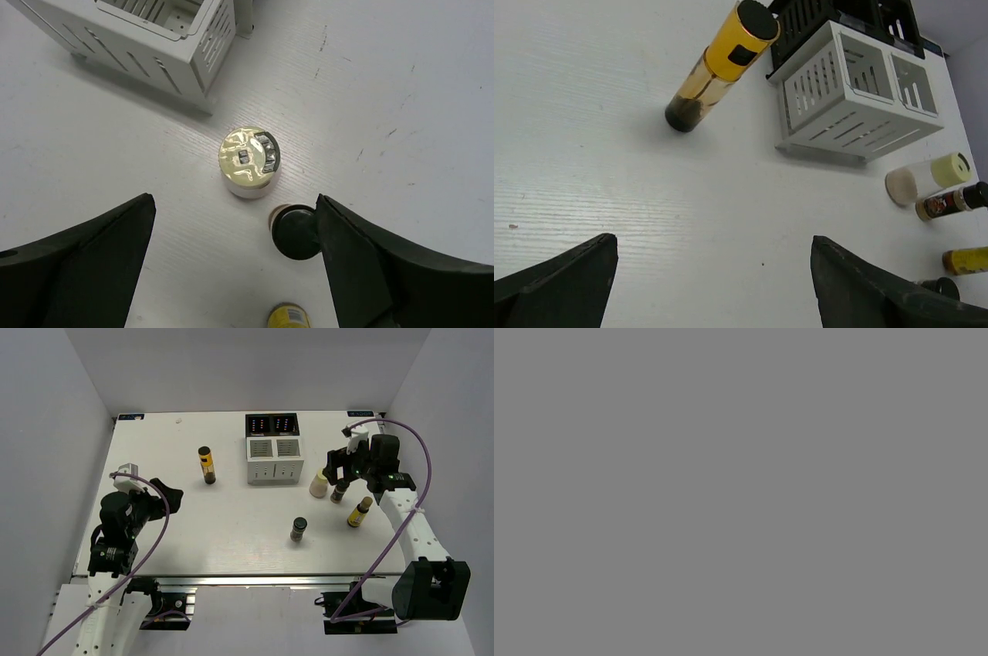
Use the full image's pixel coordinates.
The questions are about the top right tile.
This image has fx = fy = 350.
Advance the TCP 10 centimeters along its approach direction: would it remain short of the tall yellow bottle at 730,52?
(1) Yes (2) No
1
